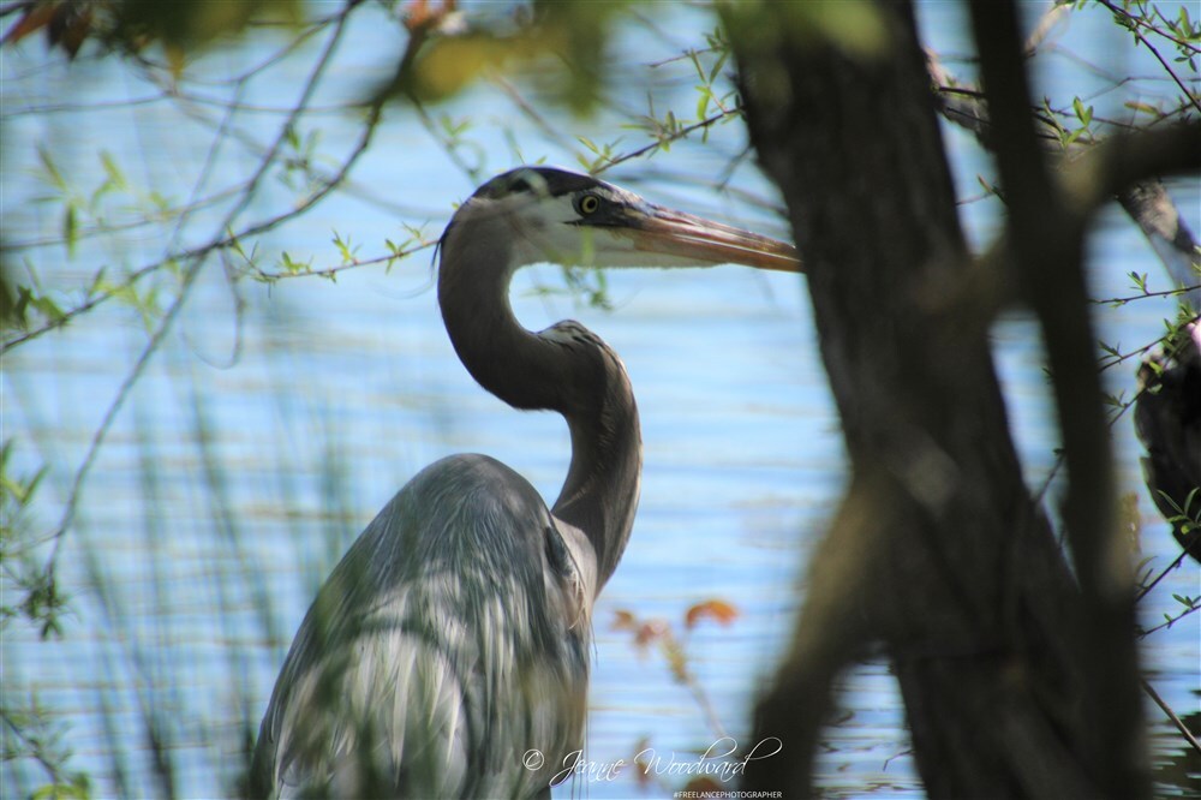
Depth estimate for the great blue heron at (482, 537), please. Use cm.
Somewhere near 170.3 centimetres.
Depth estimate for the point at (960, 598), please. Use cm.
Somewhere near 114.8 centimetres.
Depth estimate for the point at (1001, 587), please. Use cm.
Somewhere near 114.9 centimetres.
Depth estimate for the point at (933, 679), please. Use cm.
Somewhere near 116.6 centimetres.
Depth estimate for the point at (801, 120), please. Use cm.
Somewhere near 118.1 centimetres.
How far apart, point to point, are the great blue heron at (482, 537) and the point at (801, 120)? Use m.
Just about 0.621 metres.
